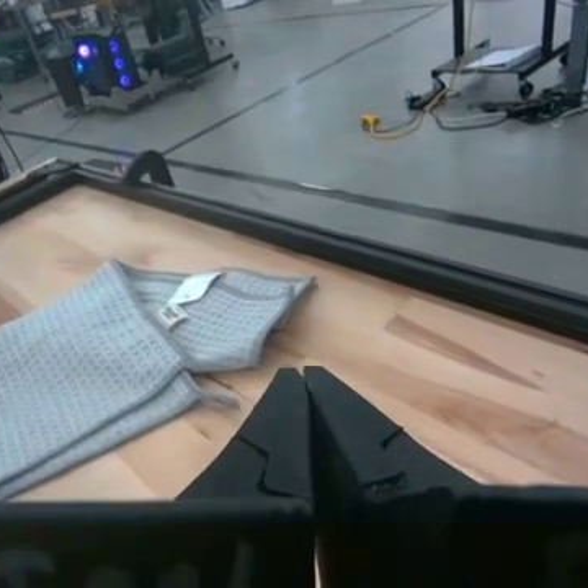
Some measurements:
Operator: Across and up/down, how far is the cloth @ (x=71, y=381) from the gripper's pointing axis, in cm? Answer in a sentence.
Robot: The gripper should go 13.5 cm to the left and 13.7 cm down.
